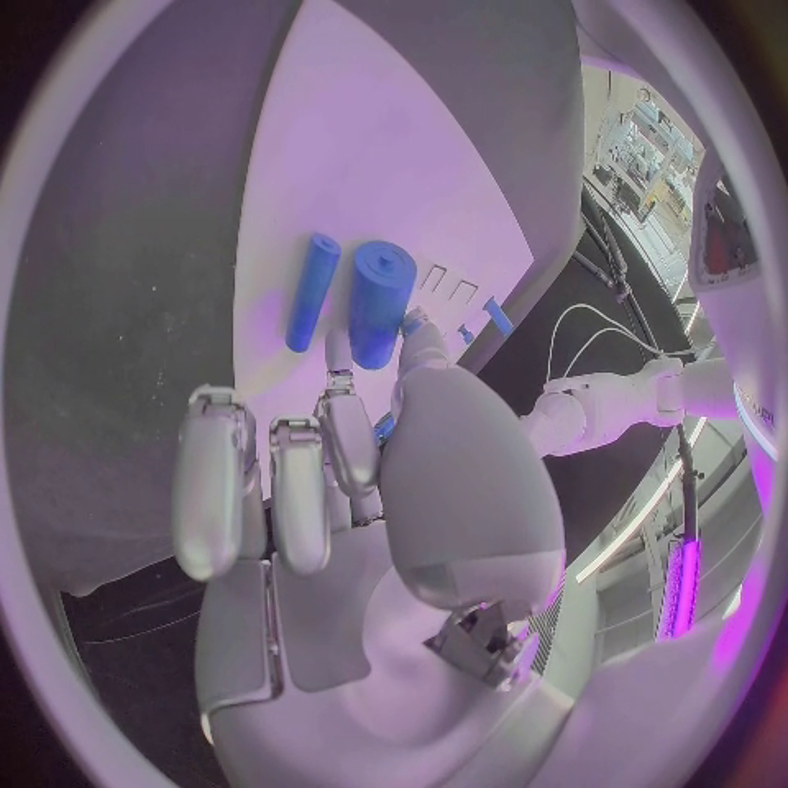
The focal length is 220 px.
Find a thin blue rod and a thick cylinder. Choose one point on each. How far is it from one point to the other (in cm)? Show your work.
Thin blue rod: pixel (311, 293), depth ≈ 9.5 cm
Thick cylinder: pixel (380, 301), depth ≈ 10.7 cm
Difference in the image plane ≈ 3.1 cm
Depth difference = 10.7 - 9.5 = 1.2 cm
Straight-line distance = sqrt(difference in the image plane^2 + depth difference^2) = sqrt(3.1^2 + 1.2^2) = 3.3 cm
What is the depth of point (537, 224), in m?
0.216
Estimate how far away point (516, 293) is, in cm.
35.8
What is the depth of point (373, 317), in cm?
11.5
